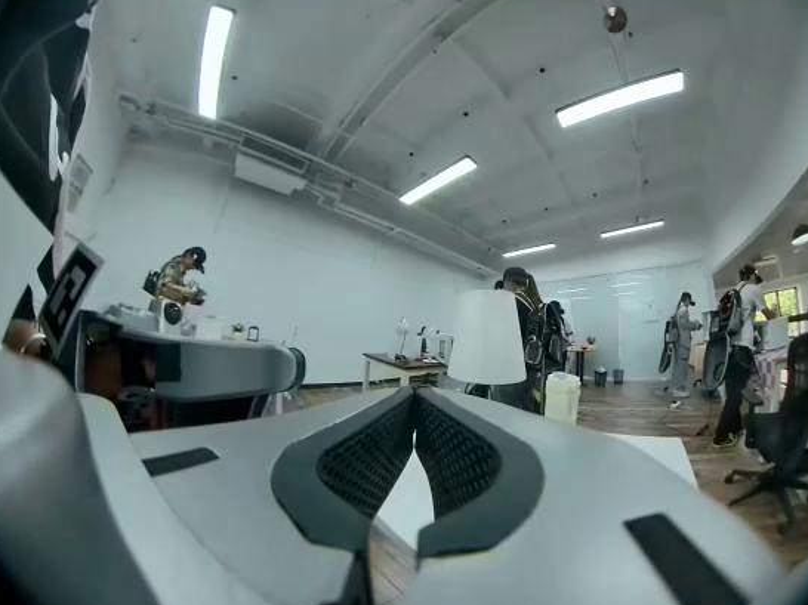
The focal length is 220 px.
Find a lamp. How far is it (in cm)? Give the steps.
Position in the image: (487, 336)
Endpoints: (486, 290), (486, 383)
Size in pixels = 383 − 290 = 93 px
True size ≈ 16.7 cm
Distance from the camera = focal length × true size / size in pixels = 220 × 16.7 / 93 = 39.5 cm
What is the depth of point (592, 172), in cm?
306.4
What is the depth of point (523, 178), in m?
3.534
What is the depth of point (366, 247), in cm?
393.3
